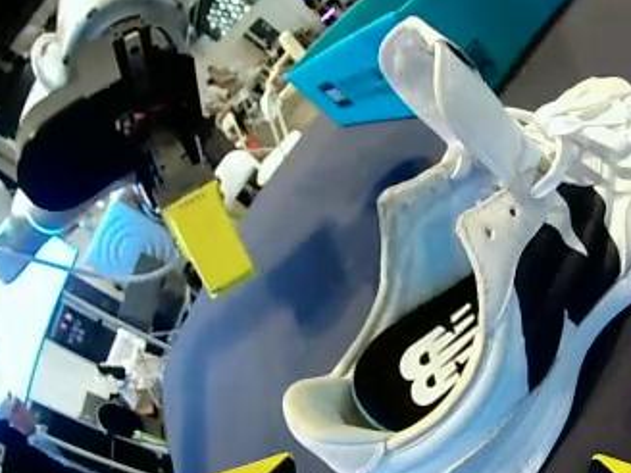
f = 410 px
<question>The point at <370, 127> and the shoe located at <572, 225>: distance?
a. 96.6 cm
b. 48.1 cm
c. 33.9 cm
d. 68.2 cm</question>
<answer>b.</answer>
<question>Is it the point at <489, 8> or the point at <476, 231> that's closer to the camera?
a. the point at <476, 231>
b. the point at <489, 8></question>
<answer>a.</answer>
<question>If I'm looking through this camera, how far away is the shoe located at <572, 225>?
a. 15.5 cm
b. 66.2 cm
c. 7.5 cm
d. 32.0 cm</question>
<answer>a.</answer>
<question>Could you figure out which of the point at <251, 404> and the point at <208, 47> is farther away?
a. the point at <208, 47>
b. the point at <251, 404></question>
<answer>a.</answer>
